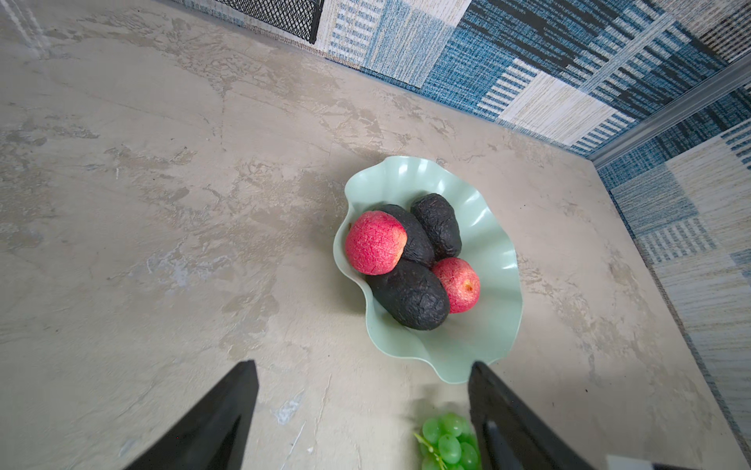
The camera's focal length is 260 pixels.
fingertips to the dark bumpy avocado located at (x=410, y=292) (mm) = 166
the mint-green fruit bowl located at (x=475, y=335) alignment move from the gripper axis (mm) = right 127 / down 140
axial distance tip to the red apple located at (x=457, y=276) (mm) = 175
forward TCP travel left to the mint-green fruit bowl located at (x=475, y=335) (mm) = 145
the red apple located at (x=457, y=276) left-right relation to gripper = right
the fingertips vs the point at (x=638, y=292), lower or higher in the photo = lower
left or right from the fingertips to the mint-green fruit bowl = right
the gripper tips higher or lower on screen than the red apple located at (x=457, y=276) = lower
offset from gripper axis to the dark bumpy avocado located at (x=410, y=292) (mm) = right 49 / down 78
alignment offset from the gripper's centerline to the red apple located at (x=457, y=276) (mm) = right 109 / down 88
